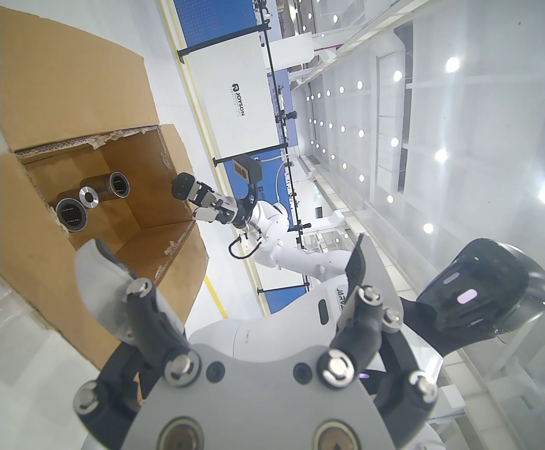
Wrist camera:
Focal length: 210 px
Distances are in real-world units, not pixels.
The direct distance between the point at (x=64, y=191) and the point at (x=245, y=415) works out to 0.46 meters.
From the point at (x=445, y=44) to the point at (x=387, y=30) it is 1.63 meters.
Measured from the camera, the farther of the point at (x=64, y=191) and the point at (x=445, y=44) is the point at (x=445, y=44).
